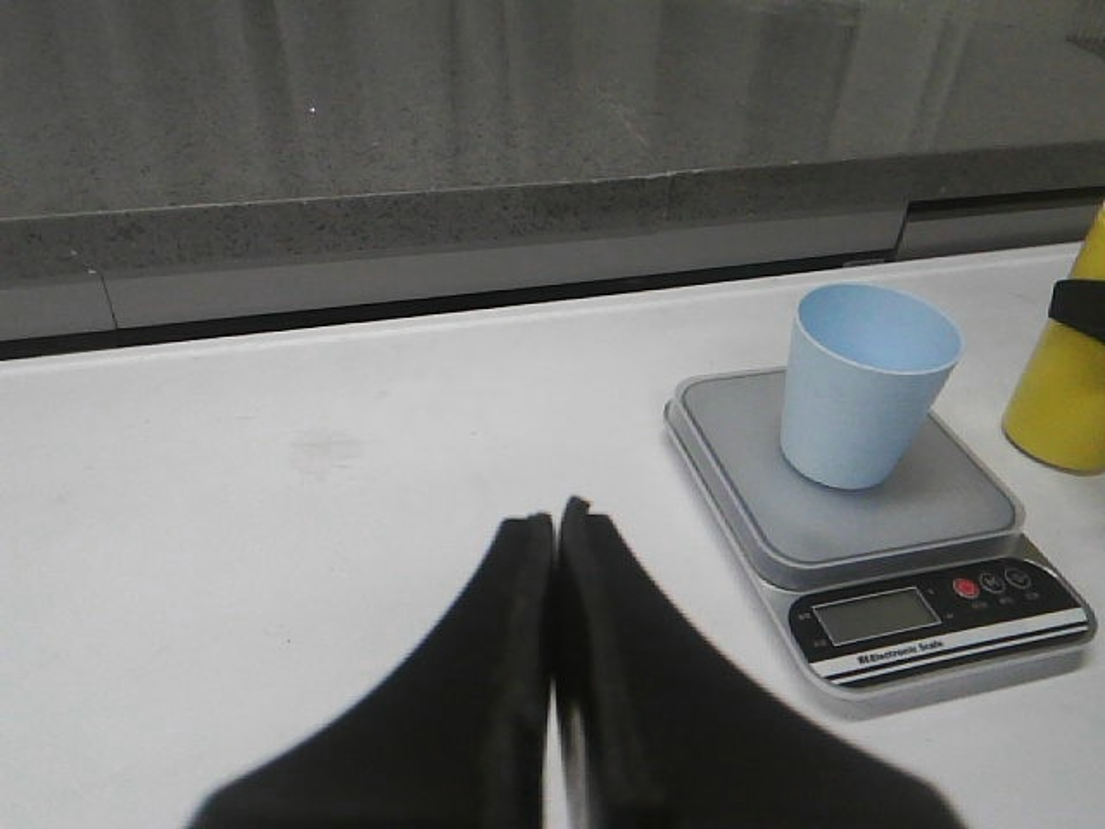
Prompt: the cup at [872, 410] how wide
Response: 2.6 inches

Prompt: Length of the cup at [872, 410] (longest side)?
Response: 4.0 inches

